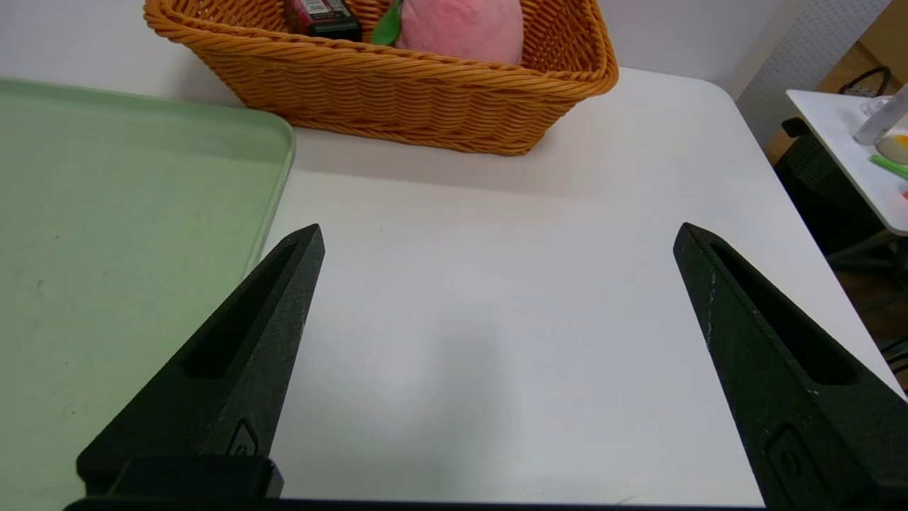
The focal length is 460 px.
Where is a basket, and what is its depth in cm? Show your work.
Pixel: (364, 89)
Edge pixels: (218, 77), (617, 77)
Apparent span = 617 - 218 = 399 px
Physical span: about 26.6 cm
Distance = focal length * physical span / apparent span = 460 * 26.6 / 399 = 30.7 cm
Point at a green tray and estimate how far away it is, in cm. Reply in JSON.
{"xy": [143, 178], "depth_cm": 30.2}
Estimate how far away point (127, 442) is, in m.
0.066
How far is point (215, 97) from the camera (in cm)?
36.7
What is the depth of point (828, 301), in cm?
33.2
